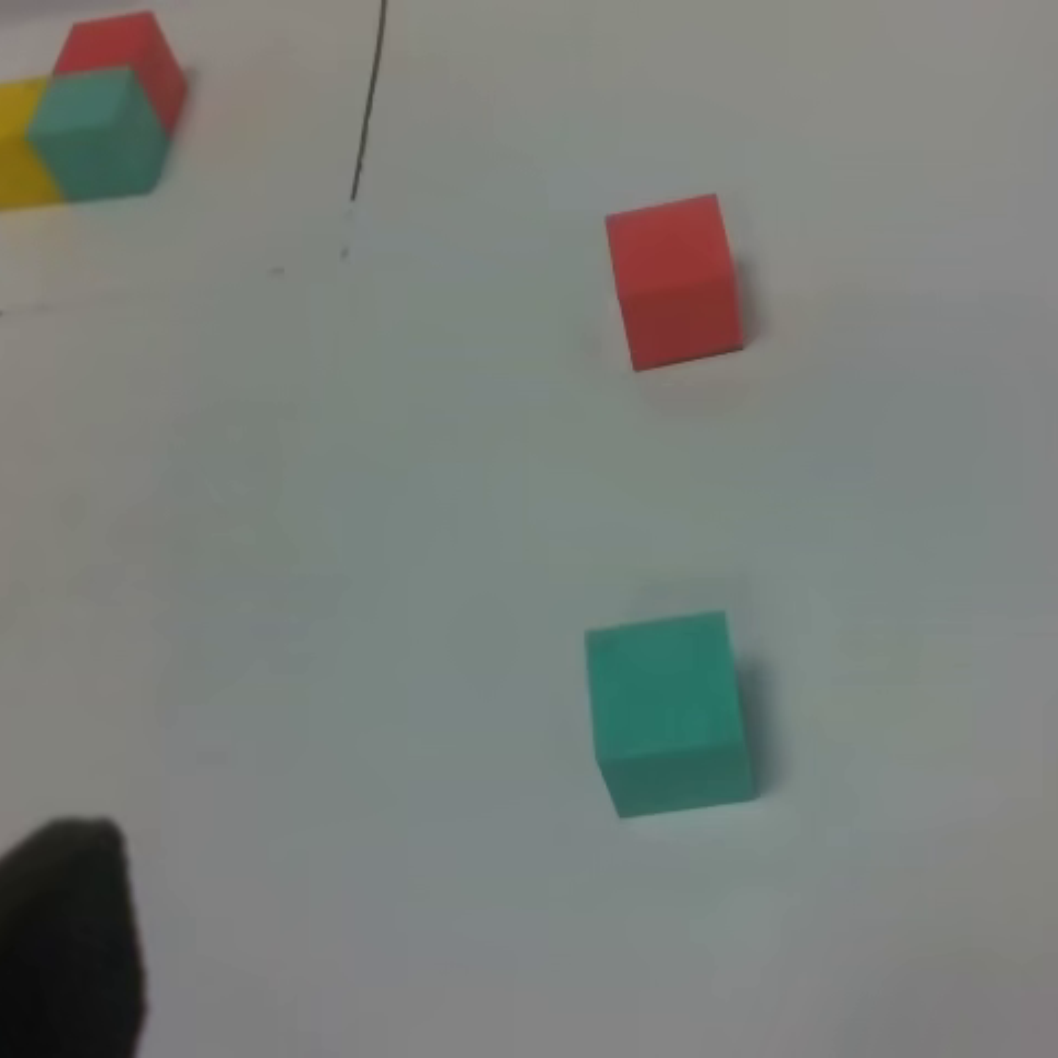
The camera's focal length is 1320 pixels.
the teal cube seen at (671,713) depth estimate: 34.9 centimeters
the teal cube seen at (671,713) grasp width: 4.0 centimeters
